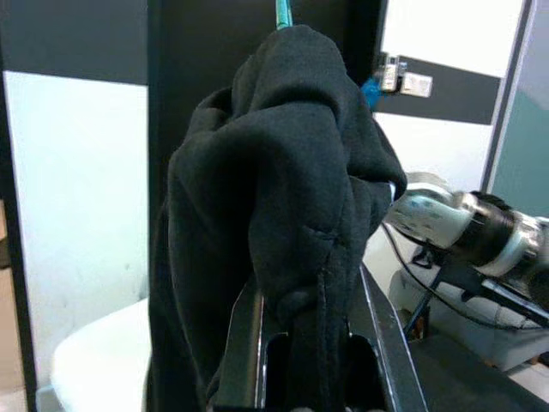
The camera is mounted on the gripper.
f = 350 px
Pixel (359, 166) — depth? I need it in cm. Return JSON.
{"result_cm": 9.7}
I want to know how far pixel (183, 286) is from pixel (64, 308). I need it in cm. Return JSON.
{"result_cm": 110.0}
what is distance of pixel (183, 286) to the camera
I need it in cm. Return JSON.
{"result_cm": 10.1}
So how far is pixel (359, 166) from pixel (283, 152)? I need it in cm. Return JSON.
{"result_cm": 3.8}
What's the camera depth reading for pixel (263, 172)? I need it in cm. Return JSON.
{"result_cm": 7.0}
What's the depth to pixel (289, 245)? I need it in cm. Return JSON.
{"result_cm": 6.6}
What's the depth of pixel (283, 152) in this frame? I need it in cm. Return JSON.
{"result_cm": 6.6}
